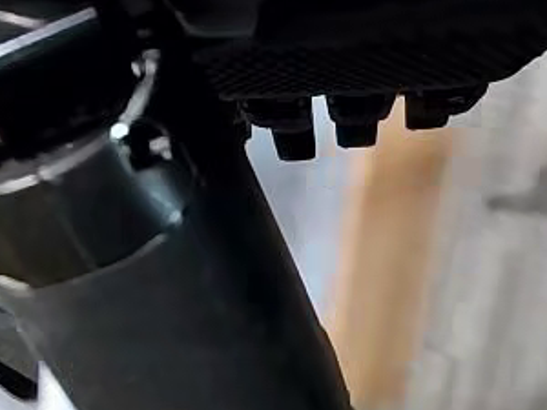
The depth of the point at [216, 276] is 2.8 inches.
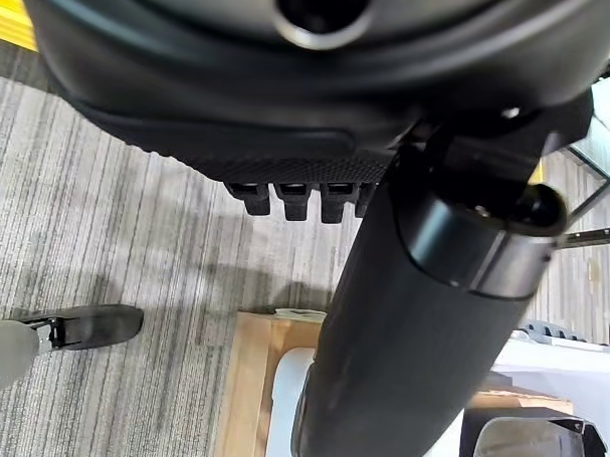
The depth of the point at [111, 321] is 20.0 inches.
